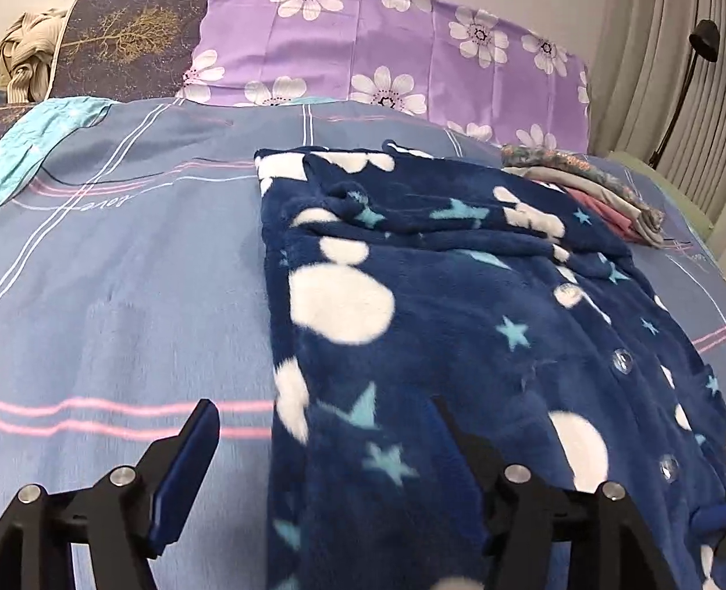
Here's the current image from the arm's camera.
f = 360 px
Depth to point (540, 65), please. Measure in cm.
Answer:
104.3 cm
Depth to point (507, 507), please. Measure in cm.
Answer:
6.6 cm
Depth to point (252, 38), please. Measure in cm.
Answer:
82.8 cm
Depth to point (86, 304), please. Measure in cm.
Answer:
19.3 cm
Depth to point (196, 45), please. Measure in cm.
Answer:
79.2 cm
